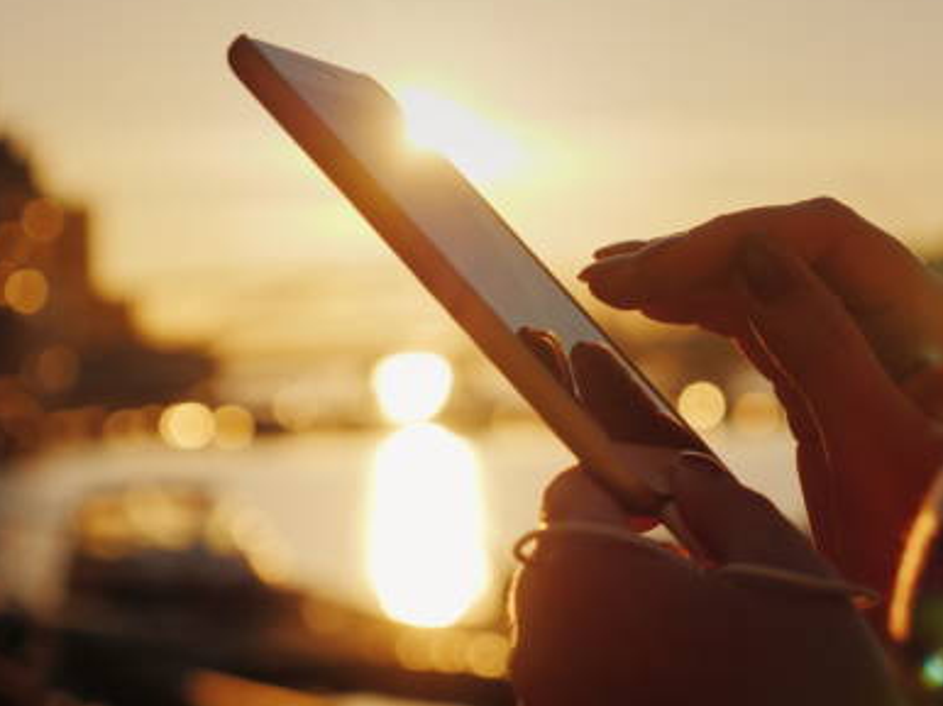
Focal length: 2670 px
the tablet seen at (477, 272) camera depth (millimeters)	611
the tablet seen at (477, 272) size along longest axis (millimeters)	155
